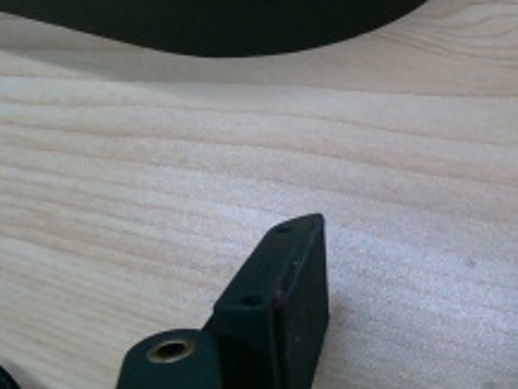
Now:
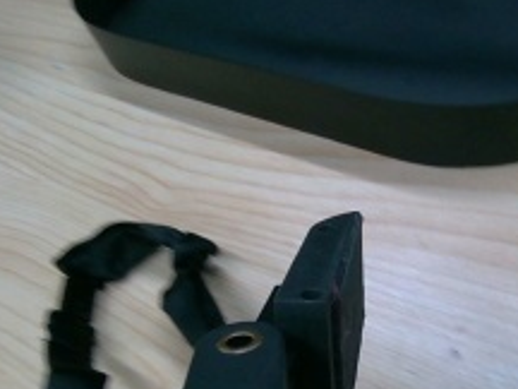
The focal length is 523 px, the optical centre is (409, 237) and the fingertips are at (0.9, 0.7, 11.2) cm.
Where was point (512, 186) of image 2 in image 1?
[306, 77]
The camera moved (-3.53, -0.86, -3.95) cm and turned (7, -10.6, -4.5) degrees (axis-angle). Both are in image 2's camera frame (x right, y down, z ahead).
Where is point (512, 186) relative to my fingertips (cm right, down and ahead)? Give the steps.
Same point in image 1: (306, 77)
Lens distortion: small
Corrected for the turn = (306, 77) rotated by (-7, 10.6, 4.5) degrees = (415, 143)
Shift in x = 415 - 512 = -97 px
Pixels from centre = 415 - 409 = 6 px
Depth = (focal length * move right - pixels from centre * move ahead) / shift = (523 * (-3.53) - 6 * (-3.95)) / (-97) = (-1846.19 - (-23.7)) / (-97) = -1822.49 / (-97) = 18.8 cm
Right of the camera = (x - centre x) * depth / focal length = (512 - 409) * 18.8 / 523 = 3.7 cm
Down from the camera = (y - centre y) * depth / focal length = (186 - 237) * 18.8 / 523 = -1.8 cm
From the fingertips = (right, down, depth) - fingertips = (3.7, -1.8, 18.8) - (0.9, 0.7, 11.2) = (2.8, -2.5, 7.6) cm
Would the fingertips close on that exact spot? no
